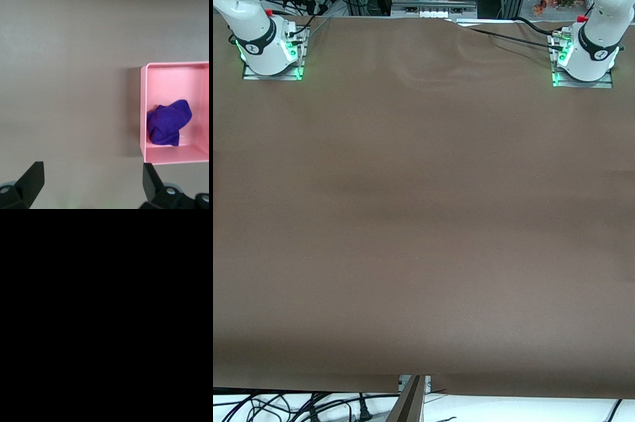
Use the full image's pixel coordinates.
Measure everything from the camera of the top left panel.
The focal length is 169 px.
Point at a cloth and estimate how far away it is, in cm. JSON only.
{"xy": [168, 122], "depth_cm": 58.3}
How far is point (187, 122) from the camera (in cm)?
60.1
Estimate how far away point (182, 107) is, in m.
0.597
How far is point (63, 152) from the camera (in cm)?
62.8
